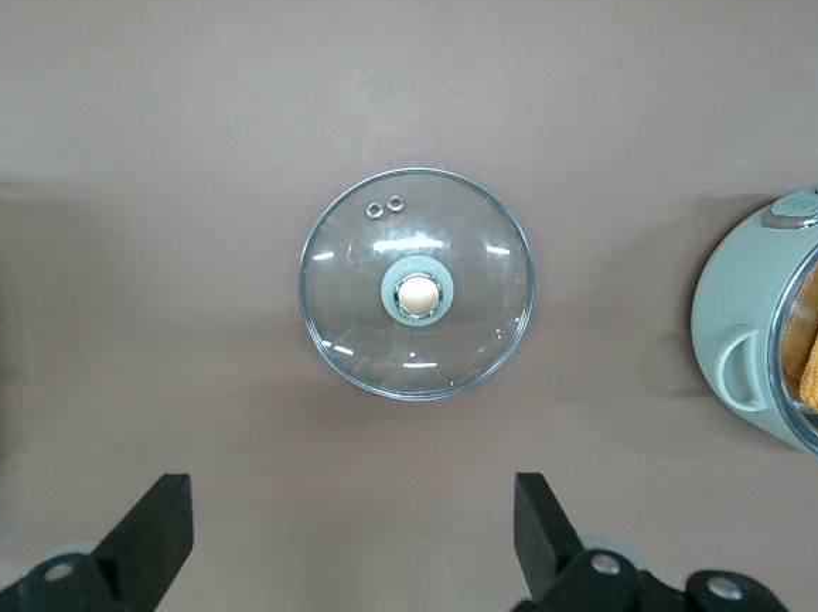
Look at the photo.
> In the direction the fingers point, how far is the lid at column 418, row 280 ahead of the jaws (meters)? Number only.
0.381
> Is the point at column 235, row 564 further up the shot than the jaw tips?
no
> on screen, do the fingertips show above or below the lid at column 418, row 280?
below
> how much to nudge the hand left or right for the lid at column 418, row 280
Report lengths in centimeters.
right: 3.8
